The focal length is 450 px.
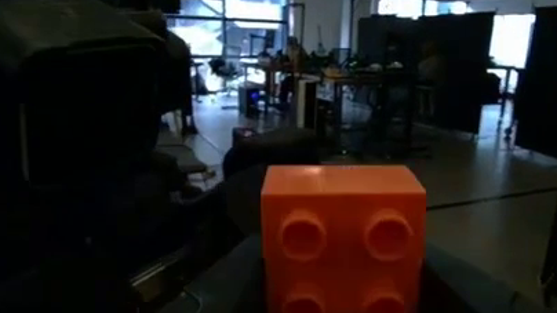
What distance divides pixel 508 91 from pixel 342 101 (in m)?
1.819

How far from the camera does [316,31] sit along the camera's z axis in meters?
5.683

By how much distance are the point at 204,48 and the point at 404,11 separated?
97.57 inches

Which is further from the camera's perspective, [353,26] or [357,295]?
[353,26]

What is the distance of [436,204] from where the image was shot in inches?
140.52

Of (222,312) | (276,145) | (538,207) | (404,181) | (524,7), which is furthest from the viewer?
(524,7)

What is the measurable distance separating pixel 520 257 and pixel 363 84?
8.541 feet

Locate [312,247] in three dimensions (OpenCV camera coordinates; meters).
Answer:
(0.007, 0.018, 0.086)

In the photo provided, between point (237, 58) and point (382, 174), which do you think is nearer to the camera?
point (382, 174)

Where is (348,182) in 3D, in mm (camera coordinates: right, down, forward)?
(14, 5, 91)

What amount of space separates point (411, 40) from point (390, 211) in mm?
5265

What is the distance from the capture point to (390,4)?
5.506 m

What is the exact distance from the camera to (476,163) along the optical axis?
4.655m

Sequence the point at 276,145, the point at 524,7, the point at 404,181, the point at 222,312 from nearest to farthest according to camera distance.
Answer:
1. the point at 222,312
2. the point at 404,181
3. the point at 276,145
4. the point at 524,7

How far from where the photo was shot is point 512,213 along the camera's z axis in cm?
340.6

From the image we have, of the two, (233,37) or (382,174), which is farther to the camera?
(233,37)

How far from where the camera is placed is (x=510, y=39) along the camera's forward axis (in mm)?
4914

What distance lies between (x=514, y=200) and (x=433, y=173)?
2.693 ft

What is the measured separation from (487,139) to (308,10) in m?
2.681

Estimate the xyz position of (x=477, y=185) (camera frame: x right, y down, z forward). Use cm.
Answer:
(181.5, 26.3, 399.8)

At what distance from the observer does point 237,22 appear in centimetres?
554.8

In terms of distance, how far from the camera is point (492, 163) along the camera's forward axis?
466.0cm

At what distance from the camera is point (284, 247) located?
8.5cm
